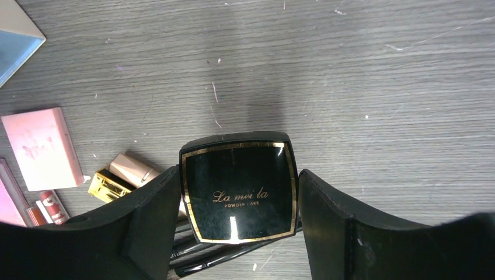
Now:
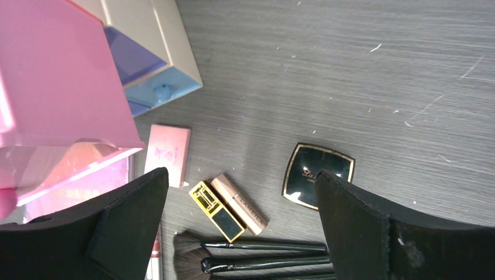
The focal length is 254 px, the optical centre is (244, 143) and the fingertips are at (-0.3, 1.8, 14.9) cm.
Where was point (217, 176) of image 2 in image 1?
[114, 159]
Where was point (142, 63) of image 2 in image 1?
out of view
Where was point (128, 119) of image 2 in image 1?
out of view
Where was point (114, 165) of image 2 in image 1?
out of view
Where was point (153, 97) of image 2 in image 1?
out of view
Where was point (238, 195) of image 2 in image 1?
[150, 174]
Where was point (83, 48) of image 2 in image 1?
out of view
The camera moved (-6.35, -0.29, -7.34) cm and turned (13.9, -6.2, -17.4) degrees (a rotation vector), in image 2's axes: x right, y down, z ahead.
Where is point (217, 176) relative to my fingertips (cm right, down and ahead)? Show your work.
In image 1: (114, 159)
Lens distortion: small
Corrected for the turn = (114, 159) rotated by (-13.9, 6.2, 17.4) degrees = (136, 184)
Parallax in x = 136 - 217 = -81 px
Pixels from centre = 136 - 244 = -108 px
Depth = (focal length * move right - pixels from centre * move ahead) / parallax = (254 * (-6.35) - (-108) * (-7.34)) / (-81) = (-1612.9 - 792.72) / (-81) = -2405.62 / (-81) = 29.7 cm
Right of the camera = (x - centre x) * depth / focal length = (217 - 244) * 29.7 / 254 = -3.2 cm
Down from the camera = (y - centre y) * depth / focal length = (176 - 143) * 29.7 / 254 = 3.9 cm
Offset = (right, down, depth) - fingertips = (-3.2, 3.9, 29.7) - (-0.3, 1.8, 14.9) = (-2.9, 2.1, 14.8) cm
Would closing now pinch that exact spot? no
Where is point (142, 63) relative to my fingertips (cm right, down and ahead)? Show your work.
In image 1: out of view, so can't triangulate
Depth ≈ 21.8 cm
Right of the camera = (x - centre x) * depth / focal length = (142 - 244) * 21.8 / 254 = -8.8 cm
Down from the camera = (y - centre y) * depth / focal length = (63 - 143) * 21.8 / 254 = -6.9 cm
Offset = (right, down, depth) - fingertips = (-8.8, -6.9, 21.8) - (-0.3, 1.8, 14.9) = (-8.5, -8.7, 6.9) cm
Would closing now pinch that exact spot? no
